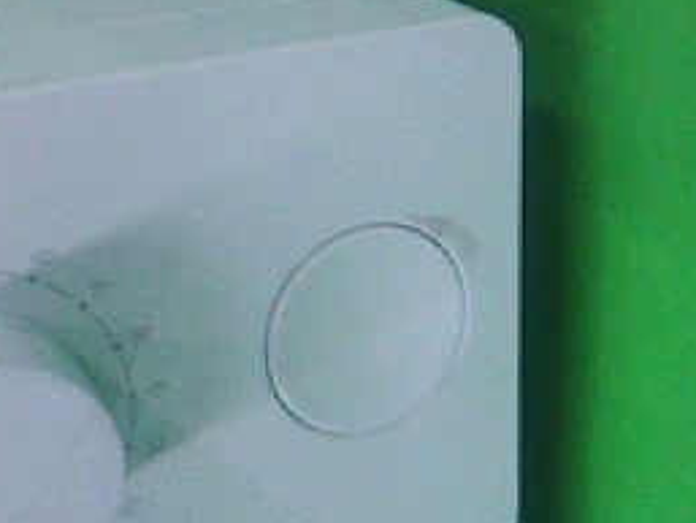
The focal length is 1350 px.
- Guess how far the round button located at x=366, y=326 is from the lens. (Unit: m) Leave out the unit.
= 0.212
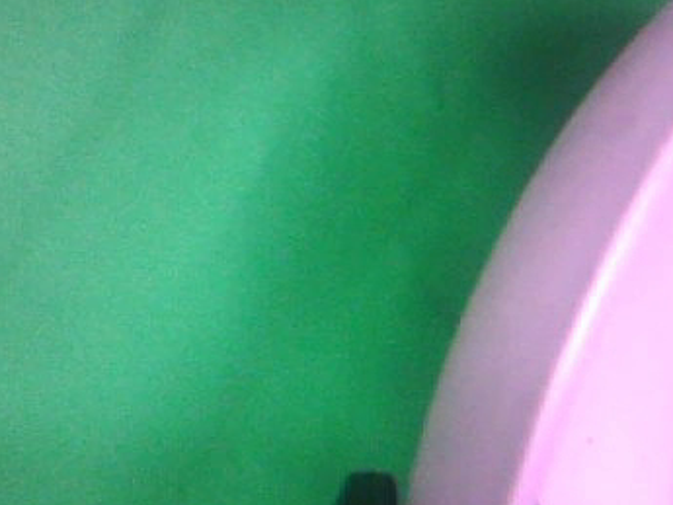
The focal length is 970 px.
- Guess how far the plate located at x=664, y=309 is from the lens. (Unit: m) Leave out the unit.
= 0.138
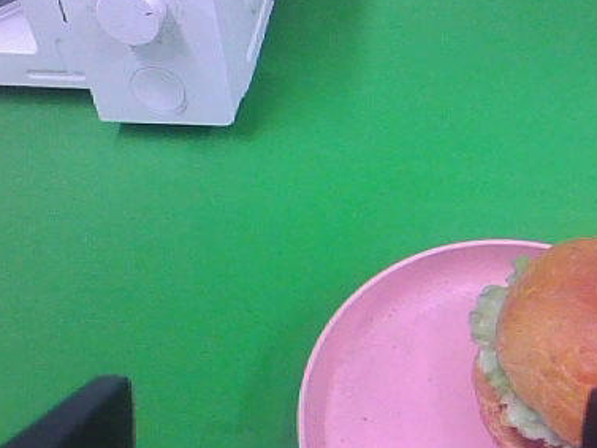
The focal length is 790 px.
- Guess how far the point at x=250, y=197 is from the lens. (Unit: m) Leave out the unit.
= 0.510
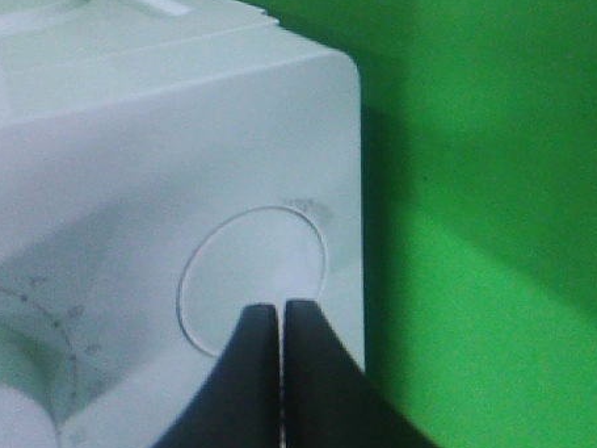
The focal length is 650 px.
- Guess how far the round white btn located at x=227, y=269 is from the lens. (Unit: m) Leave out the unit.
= 0.134
